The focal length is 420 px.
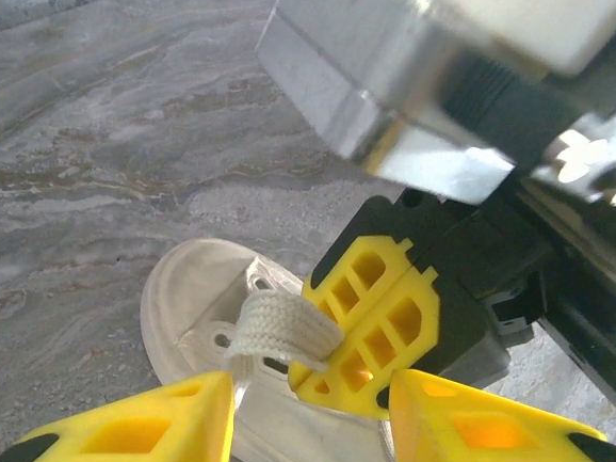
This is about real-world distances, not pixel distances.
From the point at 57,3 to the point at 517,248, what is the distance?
555 millimetres

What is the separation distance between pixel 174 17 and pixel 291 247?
1.090 ft

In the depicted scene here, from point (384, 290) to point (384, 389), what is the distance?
0.03 metres

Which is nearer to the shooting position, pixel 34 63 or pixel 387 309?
pixel 387 309

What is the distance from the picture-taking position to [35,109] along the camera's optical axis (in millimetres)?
365

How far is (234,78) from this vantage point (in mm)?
432

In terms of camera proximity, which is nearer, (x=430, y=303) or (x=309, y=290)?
(x=430, y=303)

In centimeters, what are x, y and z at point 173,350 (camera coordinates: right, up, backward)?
(-7.3, -6.4, -22.3)

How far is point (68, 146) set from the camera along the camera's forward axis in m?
0.35

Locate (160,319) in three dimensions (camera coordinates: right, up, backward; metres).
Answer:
(-0.082, -0.049, -0.229)

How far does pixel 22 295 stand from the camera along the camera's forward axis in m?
0.27

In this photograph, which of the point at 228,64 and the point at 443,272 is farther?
the point at 228,64

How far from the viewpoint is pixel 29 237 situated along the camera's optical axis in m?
0.29

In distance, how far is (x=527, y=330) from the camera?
0.12 m

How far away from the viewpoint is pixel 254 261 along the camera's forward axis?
0.827 feet

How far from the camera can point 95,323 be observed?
0.873 ft

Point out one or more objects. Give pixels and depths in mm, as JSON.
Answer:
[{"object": "bench", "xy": [86, 141], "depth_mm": 353}, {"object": "likely light shoe", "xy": [184, 293], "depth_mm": 234}]

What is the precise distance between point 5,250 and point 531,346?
0.38 meters
